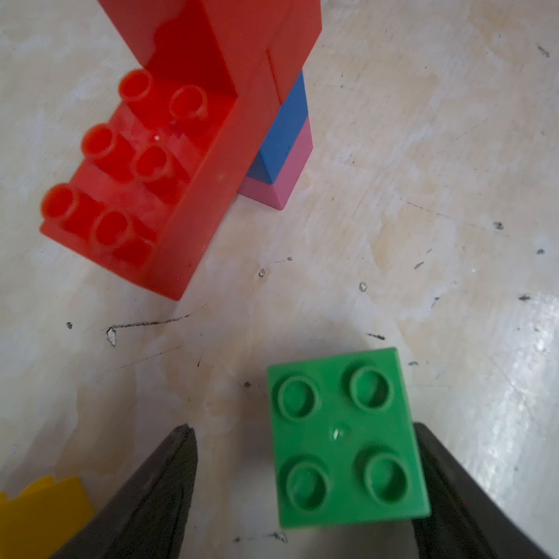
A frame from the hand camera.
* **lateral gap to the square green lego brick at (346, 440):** right: 1.1 cm
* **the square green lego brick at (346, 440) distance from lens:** 6.8 cm
